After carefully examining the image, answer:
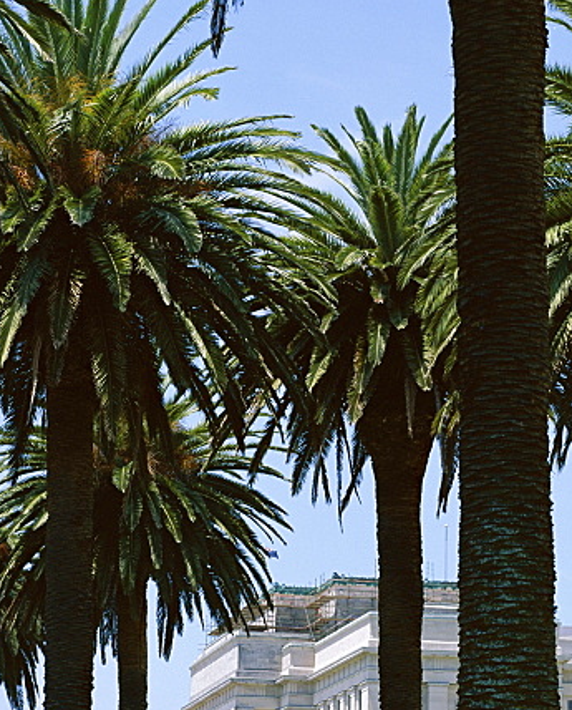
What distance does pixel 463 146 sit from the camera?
16593mm

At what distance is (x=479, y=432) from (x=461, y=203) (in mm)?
2032

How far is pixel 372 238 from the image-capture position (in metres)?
36.1

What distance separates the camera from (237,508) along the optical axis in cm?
4760

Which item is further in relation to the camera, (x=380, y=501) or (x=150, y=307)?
(x=380, y=501)

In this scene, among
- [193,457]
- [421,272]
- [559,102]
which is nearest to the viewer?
[559,102]

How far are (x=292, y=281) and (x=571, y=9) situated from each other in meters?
6.92

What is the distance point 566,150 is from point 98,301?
25.4ft

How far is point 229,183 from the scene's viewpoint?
104ft

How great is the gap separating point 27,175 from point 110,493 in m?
15.6

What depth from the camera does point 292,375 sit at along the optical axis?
33.3 meters

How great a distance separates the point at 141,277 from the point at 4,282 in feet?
7.40

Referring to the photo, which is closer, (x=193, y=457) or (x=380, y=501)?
(x=380, y=501)

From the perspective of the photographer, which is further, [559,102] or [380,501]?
[380,501]

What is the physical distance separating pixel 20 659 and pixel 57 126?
29385 mm

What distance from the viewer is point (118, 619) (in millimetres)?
48329

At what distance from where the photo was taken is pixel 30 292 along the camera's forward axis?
1157 inches

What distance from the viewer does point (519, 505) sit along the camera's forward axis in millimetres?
15683

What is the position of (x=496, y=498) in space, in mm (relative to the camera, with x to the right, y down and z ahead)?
(1727, 1181, 15728)

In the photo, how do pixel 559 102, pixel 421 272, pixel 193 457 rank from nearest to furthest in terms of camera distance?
pixel 559 102, pixel 421 272, pixel 193 457

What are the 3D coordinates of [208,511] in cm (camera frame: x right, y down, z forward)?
(-187, 376, 4550)

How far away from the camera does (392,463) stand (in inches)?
1438

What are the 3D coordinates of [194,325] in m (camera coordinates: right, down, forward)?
(-1.49, -0.47, 30.92)
